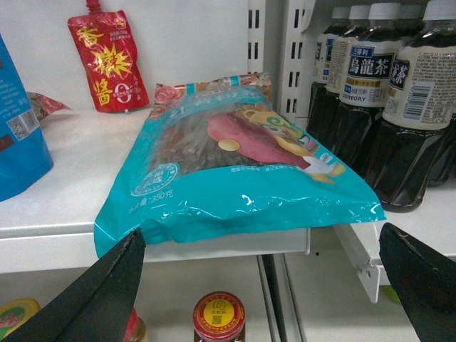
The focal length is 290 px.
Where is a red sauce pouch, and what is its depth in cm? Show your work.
Location: (107, 61)
Edges: (83, 64), (136, 46)
Span in pixels = sqrt((136 - 83)^2 + (64 - 46)^2) = 56 px
Actual span: about 9.1 cm
Distance from the camera = focal length * actual span / span in pixels = 290 * 9.1 / 56 = 47.1 cm
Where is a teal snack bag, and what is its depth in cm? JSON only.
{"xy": [228, 170], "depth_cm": 22.5}
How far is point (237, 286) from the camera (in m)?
0.57
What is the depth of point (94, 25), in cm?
43.9
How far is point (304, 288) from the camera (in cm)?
50.3
